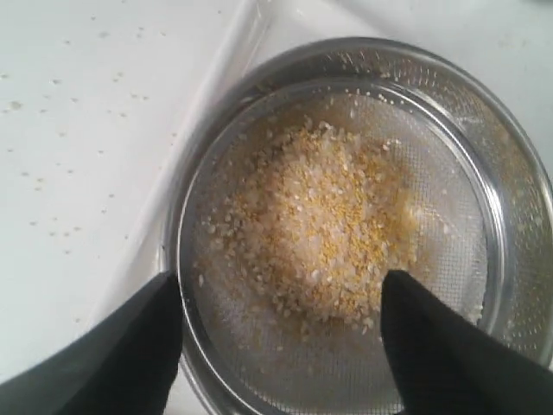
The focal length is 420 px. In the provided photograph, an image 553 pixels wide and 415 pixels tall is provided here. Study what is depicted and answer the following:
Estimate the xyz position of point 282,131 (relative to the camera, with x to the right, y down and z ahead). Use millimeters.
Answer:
(4, -31, 234)

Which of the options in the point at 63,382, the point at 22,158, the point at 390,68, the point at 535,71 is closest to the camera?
the point at 63,382

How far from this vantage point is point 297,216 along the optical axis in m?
0.22

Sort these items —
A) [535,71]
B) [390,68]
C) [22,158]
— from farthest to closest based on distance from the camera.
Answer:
[535,71], [390,68], [22,158]

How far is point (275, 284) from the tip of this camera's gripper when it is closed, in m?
0.10

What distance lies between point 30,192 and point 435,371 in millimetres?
199

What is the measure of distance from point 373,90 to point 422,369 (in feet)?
0.61

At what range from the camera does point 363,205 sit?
0.730ft

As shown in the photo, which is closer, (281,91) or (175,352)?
(175,352)

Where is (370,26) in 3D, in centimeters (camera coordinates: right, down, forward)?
(6.0, -10.2, 27.0)

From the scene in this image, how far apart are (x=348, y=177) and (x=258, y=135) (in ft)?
0.18

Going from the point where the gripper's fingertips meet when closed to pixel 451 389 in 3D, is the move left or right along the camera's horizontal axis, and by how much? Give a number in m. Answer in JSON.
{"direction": "right", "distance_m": 0.030}

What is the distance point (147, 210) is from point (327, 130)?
107mm

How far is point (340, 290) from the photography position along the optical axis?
22.3cm

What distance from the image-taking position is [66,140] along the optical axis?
0.22 meters

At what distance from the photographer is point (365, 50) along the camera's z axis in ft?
0.72

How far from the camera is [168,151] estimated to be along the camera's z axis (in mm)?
225

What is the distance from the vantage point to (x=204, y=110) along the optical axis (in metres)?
0.23

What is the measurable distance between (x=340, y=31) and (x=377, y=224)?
0.405 ft

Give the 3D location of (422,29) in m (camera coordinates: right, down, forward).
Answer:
(0.098, -0.106, 0.287)

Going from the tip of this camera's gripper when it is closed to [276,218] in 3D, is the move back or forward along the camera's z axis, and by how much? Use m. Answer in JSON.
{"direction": "forward", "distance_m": 0.102}

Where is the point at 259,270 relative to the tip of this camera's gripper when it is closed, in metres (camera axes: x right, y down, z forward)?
(-0.010, 0.011, 0.101)

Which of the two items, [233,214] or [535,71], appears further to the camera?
[535,71]

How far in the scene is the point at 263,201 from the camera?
22.4cm

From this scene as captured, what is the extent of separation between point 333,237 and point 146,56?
0.460 feet

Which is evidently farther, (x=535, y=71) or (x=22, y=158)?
(x=535, y=71)

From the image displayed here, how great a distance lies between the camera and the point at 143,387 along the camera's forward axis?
0.09 meters
